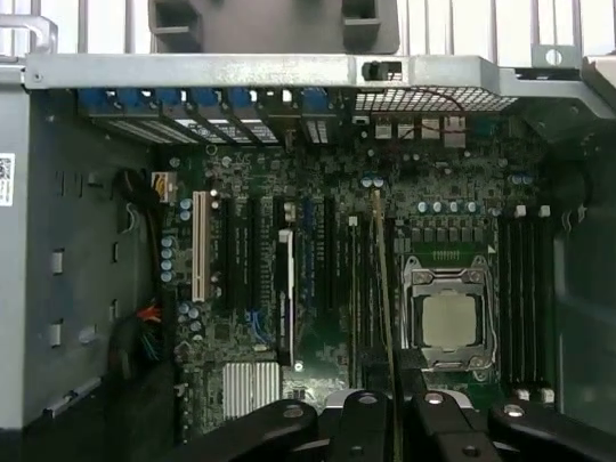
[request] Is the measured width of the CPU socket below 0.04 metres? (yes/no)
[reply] No
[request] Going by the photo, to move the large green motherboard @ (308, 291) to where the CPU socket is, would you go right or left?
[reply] Right
